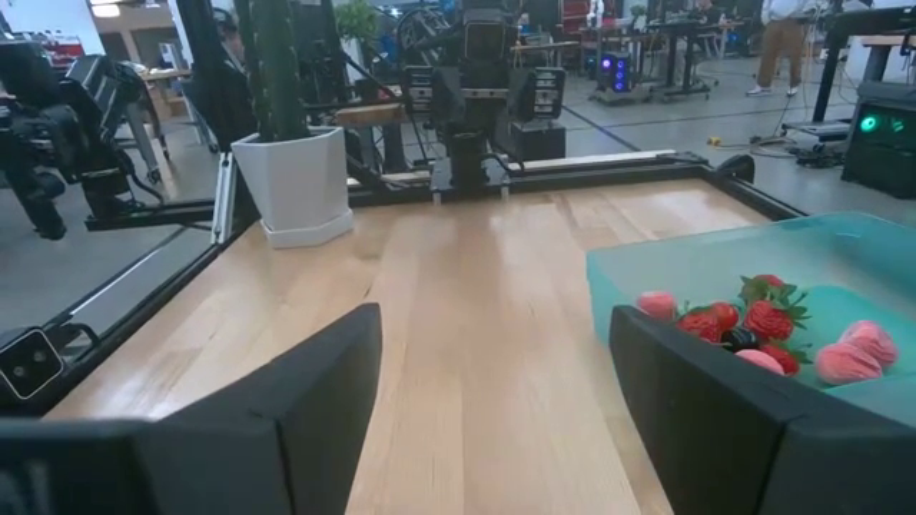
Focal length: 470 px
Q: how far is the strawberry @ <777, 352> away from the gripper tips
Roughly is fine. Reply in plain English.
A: About 265 millimetres straight-line.
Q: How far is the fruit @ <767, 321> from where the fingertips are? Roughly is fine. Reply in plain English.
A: Around 267 millimetres to the fruit @ <767, 321>.
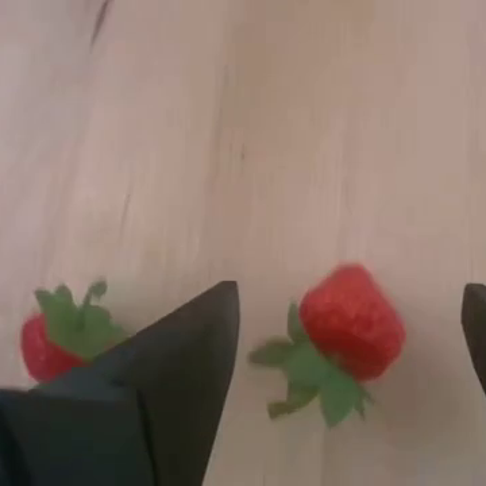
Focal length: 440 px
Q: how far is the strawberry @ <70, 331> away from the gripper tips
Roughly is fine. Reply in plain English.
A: About 78 millimetres straight-line.
